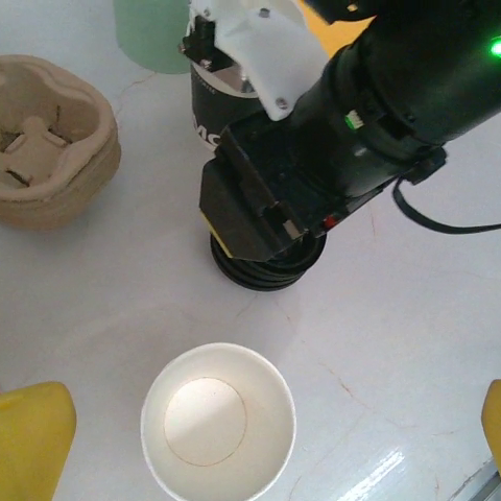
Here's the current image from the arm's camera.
Q1. If the gripper ignored the item closer to the image's bottom edge, which of the cardboard cup carrier at (20, 157) or the paper cup at (218, 433) would it pick?
A1. the cardboard cup carrier

Q2. With the picture turned half a revolution, where would the gripper lie relative to the cardboard cup carrier at (20, 157), left or right?
A2. left

Q3. From the camera's view, which side of the paper cup at (218, 433) faces away from the cardboard cup carrier at (20, 157), left or right, so a sideways reach there won't hit the cardboard cup carrier at (20, 157)?
A3. right

Q4. Cropping in from just one edge, from which edge, bottom or top, would the paper cup at (218, 433) survive longer than the cardboard cup carrier at (20, 157)?
A4. top

Q5. Seen from the wrist camera, should the robot steer its gripper left or right to retreat from the paper cup at (218, 433)?
A5. right

